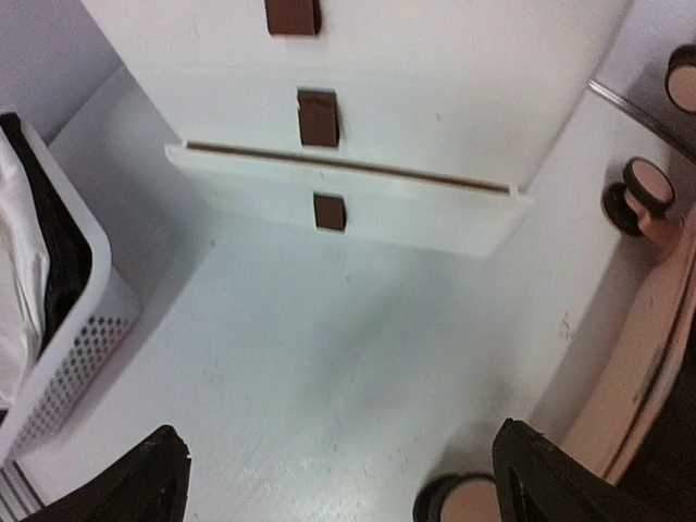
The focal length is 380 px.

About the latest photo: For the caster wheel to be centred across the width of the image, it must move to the left.
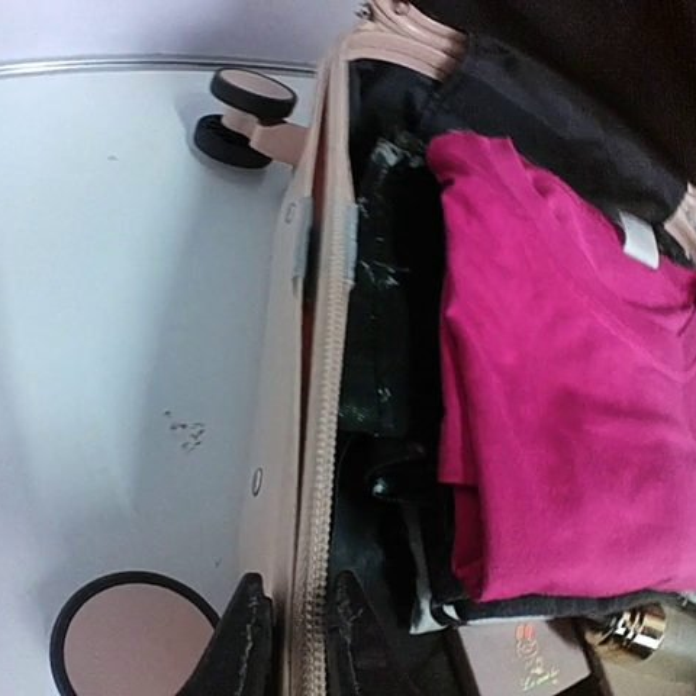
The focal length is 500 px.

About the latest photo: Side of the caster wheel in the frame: left.
